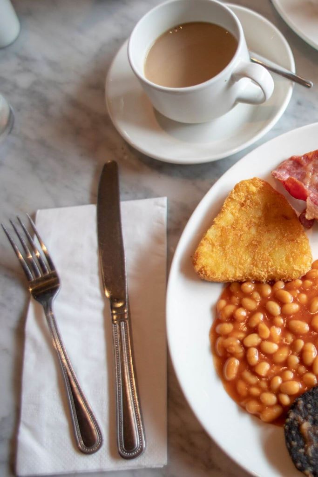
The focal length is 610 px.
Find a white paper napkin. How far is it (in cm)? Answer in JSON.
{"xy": [94, 342], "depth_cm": 46.2}
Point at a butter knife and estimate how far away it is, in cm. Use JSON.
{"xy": [118, 313], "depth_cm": 45.9}
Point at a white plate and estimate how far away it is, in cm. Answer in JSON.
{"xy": [206, 134], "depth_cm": 48.1}
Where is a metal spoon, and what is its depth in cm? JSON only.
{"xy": [279, 70], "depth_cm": 47.7}
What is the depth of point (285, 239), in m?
0.436
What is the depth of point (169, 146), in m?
0.482
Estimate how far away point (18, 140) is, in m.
0.549
